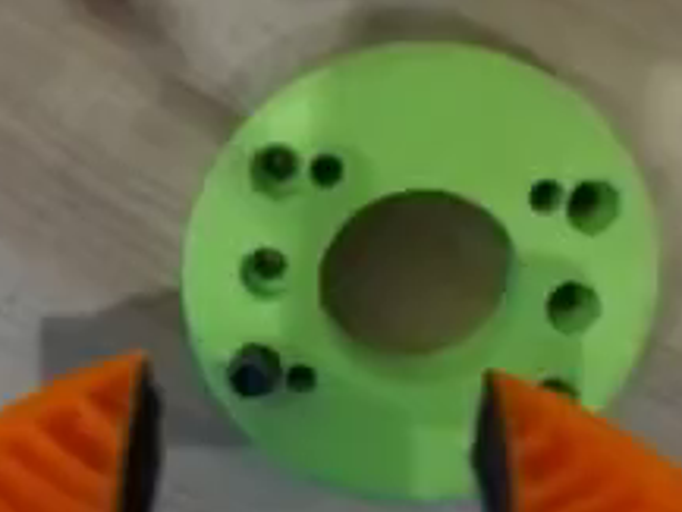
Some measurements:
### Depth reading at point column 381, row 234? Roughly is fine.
approximately 234 mm

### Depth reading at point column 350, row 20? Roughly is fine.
approximately 226 mm

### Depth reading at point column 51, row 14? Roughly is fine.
approximately 224 mm

